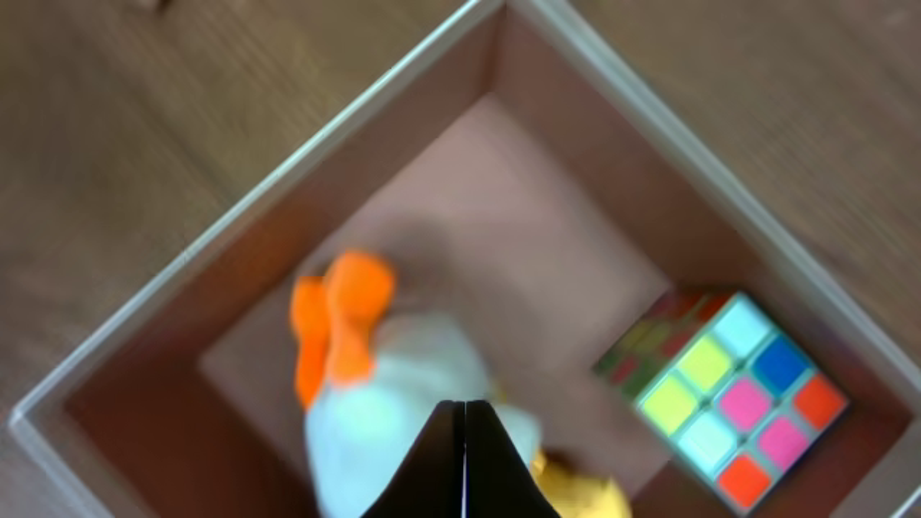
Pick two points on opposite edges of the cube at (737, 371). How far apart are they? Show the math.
Real span ~ 5.9 cm
Edge pixels: (668, 441), (781, 328)
Span in pixels = sqrt((781 - 668)**2 + (441 - 328)**2) = 160 px
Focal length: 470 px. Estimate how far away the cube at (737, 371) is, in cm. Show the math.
Distance from the camera = focal length * real span / span in pixels = 470 * 5.9 / 160 = 17.3 cm
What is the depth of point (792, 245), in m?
0.14
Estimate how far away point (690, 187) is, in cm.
15.4
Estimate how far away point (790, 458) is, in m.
0.17
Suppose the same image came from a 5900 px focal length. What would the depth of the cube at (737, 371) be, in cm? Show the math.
Distance from the camera = focal length * real span / span in pixels = 5900 * 5.9 / 160 = 217.6 cm
